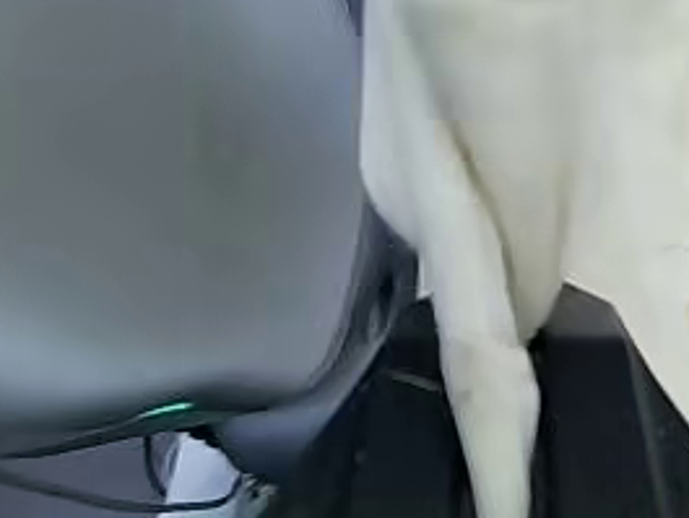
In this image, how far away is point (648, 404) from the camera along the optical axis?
0.206ft

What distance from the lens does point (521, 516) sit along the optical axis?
0.06 meters

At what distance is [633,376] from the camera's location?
6.5 centimetres

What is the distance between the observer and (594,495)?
0.06 m

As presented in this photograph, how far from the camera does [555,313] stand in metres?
0.07

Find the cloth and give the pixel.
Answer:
(466, 100)

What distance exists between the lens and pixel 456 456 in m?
0.06

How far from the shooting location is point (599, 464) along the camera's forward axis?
0.195 ft

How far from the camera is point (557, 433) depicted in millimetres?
62
